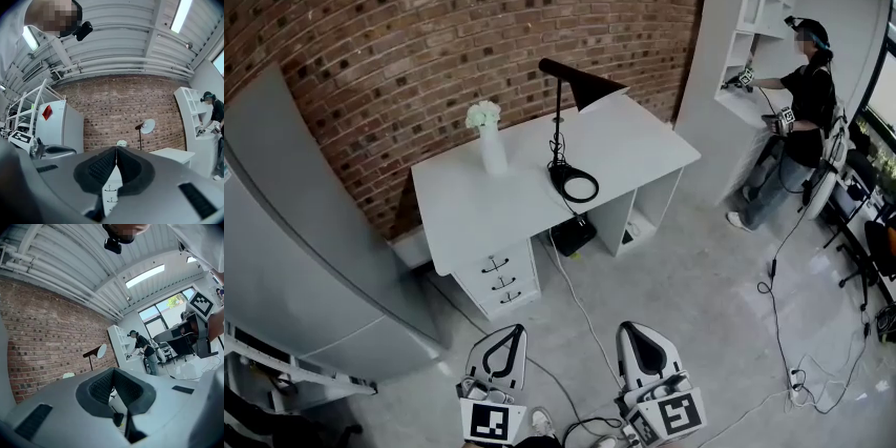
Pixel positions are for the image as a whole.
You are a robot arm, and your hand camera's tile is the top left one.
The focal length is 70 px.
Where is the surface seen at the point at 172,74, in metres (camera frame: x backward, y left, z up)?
(-1.348, -1.777, 1.133)

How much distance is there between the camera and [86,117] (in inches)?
48.35

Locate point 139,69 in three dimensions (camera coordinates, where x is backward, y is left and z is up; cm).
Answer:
(-135.9, -63.4, 102.9)

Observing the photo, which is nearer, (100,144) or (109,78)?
(100,144)

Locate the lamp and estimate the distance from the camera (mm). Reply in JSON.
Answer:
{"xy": [145, 127], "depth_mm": 535}

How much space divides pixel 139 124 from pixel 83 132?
1.005 metres

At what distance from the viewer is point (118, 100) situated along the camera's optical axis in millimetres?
1295

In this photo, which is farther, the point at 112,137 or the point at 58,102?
the point at 112,137

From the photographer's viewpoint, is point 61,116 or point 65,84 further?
point 65,84

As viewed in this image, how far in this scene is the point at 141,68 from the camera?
1.379 m

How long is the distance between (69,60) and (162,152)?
2.707 m

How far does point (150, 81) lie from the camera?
4.664 feet

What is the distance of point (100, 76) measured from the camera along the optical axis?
1557mm

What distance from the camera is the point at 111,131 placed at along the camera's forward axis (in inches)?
44.12

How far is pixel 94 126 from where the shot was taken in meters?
1.170

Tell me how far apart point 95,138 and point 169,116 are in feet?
5.079

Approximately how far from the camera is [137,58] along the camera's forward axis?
1104mm

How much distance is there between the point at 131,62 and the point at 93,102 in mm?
1262
